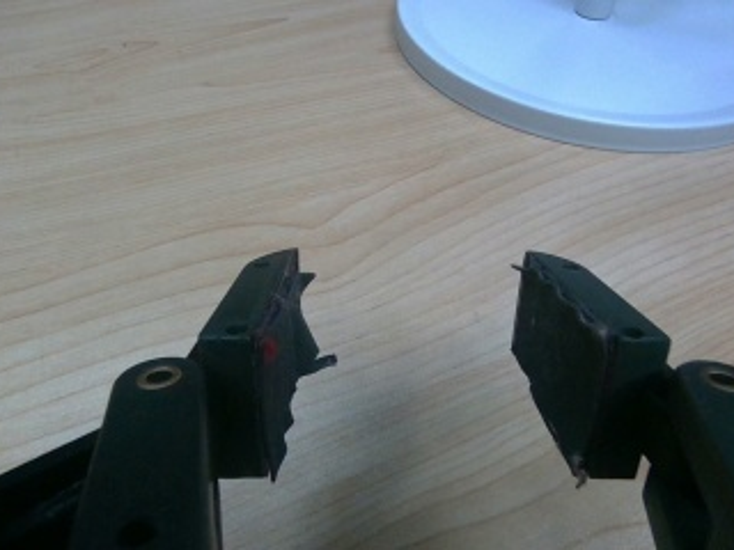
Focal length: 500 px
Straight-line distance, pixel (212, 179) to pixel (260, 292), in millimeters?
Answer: 129 mm
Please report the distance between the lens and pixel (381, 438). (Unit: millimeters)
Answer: 138 mm
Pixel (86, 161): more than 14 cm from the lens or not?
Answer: yes
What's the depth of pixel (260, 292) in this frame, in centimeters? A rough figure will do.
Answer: 9 cm
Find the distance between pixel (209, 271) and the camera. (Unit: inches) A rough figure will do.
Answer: 7 in
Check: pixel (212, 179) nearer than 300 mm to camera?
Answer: yes
